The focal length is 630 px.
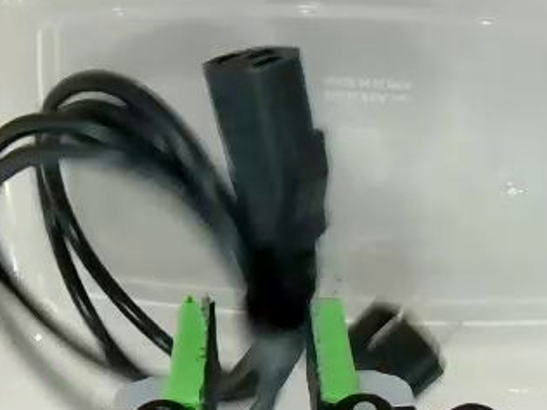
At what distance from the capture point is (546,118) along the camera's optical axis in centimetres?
21.6

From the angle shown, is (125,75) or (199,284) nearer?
(125,75)

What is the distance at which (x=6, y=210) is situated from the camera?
0.234 m

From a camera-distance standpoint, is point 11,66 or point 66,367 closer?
point 11,66

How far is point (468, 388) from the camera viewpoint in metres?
0.249

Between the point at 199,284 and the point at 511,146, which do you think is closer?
the point at 511,146

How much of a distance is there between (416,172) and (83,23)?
132 millimetres

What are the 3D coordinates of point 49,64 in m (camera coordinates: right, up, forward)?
(-0.083, 0.051, 0.218)

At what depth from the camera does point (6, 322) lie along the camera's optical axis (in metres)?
0.242

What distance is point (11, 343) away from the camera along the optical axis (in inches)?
9.60

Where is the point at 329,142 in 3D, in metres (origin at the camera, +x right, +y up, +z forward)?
(0.020, 0.022, 0.224)

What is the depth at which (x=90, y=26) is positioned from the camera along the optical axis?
0.691 ft

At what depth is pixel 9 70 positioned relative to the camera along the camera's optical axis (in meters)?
0.219

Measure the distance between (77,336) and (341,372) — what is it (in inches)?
6.56

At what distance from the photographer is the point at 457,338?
0.254 metres

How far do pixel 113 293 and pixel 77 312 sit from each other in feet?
0.104

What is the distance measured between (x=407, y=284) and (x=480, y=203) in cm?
4.4
